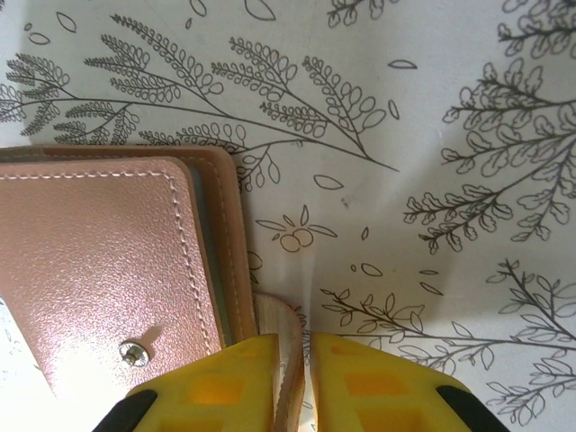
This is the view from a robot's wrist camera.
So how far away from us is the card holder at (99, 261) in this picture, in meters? 0.085 meters.
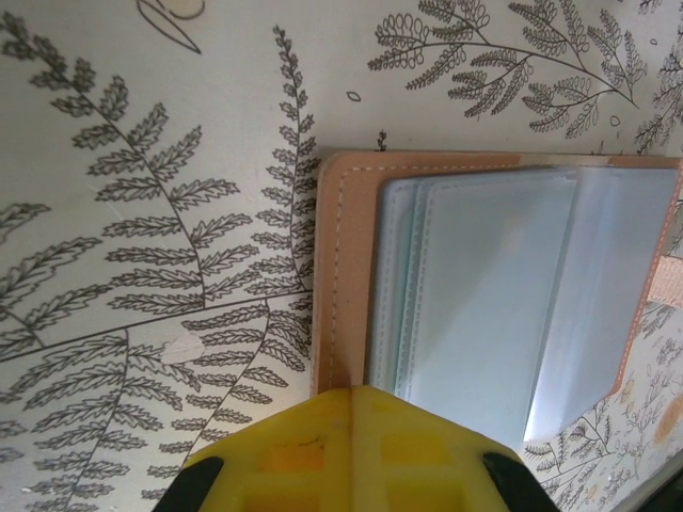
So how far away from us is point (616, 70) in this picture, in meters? 0.126 meters.
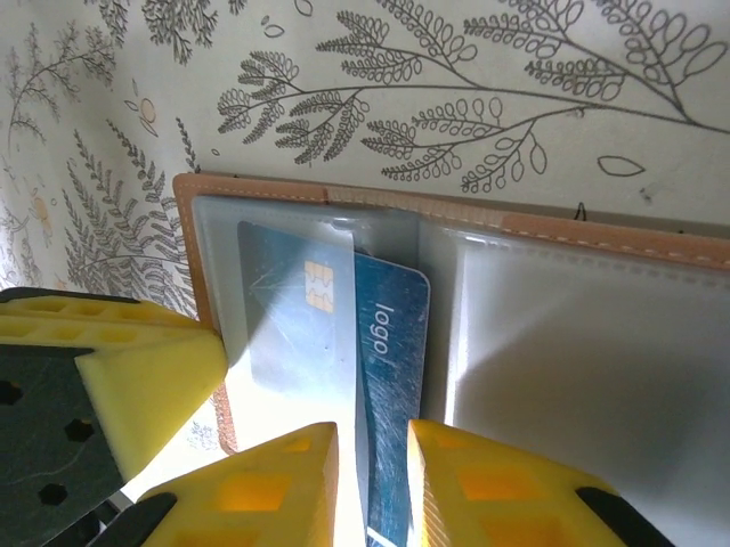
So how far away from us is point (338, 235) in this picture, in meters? 0.099 meters.
